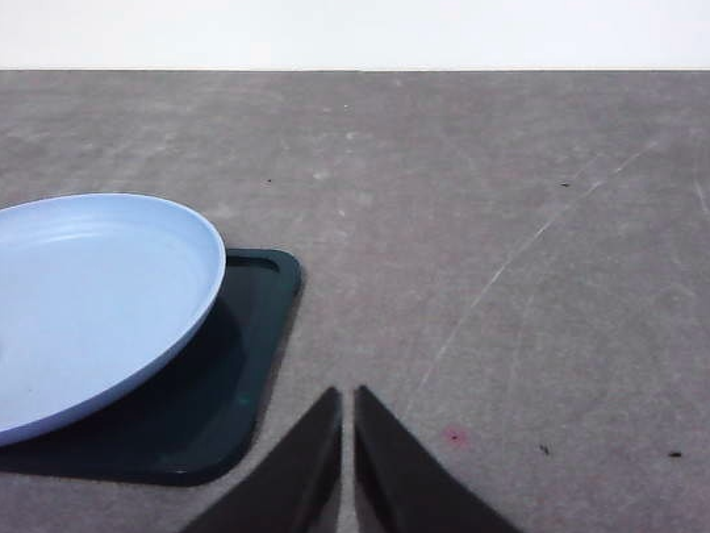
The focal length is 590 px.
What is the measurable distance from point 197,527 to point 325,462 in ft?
0.075

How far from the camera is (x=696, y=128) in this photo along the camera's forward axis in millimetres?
532

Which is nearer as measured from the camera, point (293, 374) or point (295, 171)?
point (293, 374)

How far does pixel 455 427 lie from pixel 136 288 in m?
0.188

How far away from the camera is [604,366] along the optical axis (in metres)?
0.291

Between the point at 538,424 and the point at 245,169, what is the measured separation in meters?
0.315

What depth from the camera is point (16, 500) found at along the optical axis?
235 mm

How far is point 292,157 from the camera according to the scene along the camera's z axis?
50.0 cm

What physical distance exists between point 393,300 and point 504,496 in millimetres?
129

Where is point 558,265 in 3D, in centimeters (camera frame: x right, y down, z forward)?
(12.2, -0.1, 36.1)

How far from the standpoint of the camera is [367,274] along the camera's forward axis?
357mm

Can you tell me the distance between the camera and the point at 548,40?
658 mm

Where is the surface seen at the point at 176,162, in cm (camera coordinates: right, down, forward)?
(-14.9, -8.7, 49.4)

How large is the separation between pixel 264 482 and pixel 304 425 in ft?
0.067

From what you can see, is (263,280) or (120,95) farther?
(120,95)

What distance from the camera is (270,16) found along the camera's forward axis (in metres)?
0.667

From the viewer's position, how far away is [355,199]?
43.5cm

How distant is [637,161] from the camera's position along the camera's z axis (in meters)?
0.480

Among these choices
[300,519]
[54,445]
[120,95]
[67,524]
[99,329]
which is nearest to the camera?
[300,519]

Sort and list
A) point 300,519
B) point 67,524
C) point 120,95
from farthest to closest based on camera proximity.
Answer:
point 120,95
point 67,524
point 300,519

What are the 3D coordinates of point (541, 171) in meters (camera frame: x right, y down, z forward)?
(0.145, -0.074, 0.467)

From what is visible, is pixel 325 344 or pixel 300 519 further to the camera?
pixel 325 344

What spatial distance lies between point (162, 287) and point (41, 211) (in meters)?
0.109
